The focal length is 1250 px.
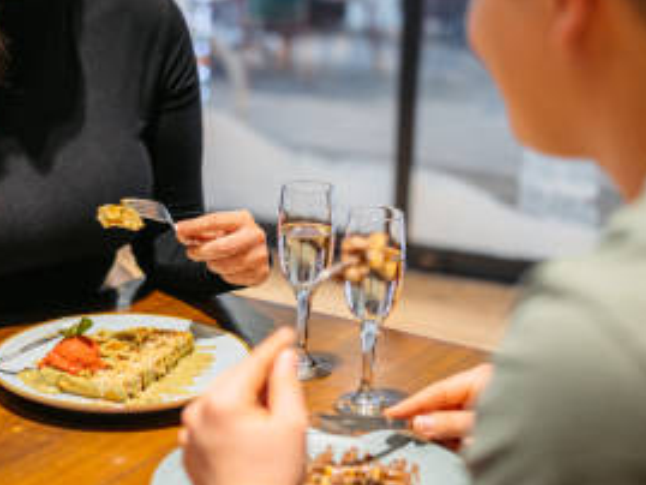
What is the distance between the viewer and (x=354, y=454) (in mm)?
1192

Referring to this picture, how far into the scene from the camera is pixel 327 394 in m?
1.40

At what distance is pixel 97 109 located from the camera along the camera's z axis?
5.98 ft

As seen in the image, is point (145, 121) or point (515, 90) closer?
point (515, 90)

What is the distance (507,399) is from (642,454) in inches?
2.8

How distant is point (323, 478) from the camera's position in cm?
113

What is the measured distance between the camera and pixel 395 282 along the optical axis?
4.37ft

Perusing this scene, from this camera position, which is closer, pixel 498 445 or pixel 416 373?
pixel 498 445

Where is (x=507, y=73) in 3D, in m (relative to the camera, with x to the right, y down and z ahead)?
(0.12, -0.11, 0.83)

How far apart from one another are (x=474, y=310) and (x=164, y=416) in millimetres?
2862

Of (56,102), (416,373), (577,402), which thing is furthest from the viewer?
(56,102)

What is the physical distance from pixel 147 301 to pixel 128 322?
0.16m

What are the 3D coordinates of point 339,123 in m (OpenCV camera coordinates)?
(0.06, -0.44, 4.67)

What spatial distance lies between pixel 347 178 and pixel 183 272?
2923mm

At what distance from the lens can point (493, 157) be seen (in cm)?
448

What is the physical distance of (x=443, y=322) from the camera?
13.0 ft

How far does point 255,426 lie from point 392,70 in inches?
144

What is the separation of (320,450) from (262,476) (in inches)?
13.0

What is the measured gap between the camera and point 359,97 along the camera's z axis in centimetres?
461

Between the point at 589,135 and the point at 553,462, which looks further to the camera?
the point at 589,135

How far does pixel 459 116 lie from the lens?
453 cm

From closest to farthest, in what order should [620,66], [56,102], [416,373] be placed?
[620,66] → [416,373] → [56,102]

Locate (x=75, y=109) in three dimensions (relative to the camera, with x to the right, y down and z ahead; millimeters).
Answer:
(-363, -195, 1807)
